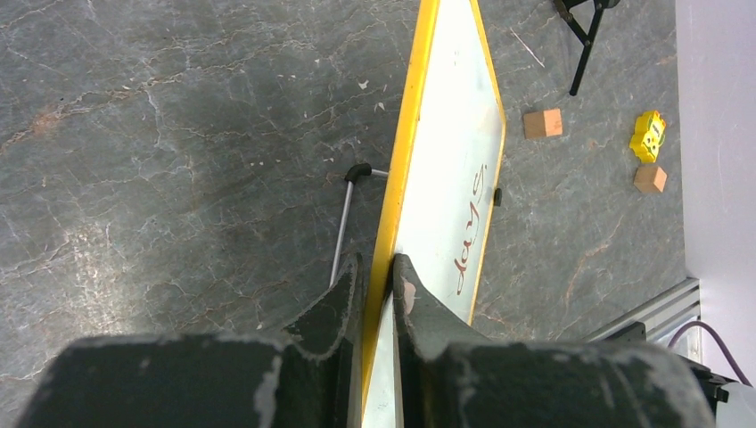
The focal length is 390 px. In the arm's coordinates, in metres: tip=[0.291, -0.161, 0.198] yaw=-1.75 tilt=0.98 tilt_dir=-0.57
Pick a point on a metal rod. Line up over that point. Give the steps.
Metal rod: pixel (350, 185)
Where the gripper would land: (267, 237)
Offset right in the picture: about 0.073 m
Offset up in the picture: about 0.045 m
Picture right, in the arm's axes = (cos(yaw), sin(yaw)) = (cos(-1.75), sin(-1.75)) = (-0.178, -0.984)
Picture up, in the arm's axes = (-sin(yaw), cos(yaw)) = (0.984, -0.178)
Move = offset right * picture right + offset up * picture up = 0.073 * (-0.178, -0.984) + 0.045 * (0.984, -0.178) = (0.031, -0.080) m
Target = tip + move = (0.291, -0.161) + (0.031, -0.080) = (0.322, -0.241) m
Length of the move = sqrt(0.031^2 + (-0.080)^2) = 0.086 m
Already lined up (within 0.02 m)? 0.086 >= 0.02, so no
